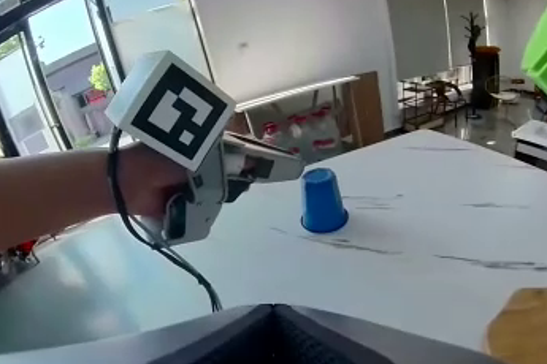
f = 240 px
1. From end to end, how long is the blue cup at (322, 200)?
Approx. 9.4 centimetres.
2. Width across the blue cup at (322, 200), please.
Approx. 5.6 centimetres.
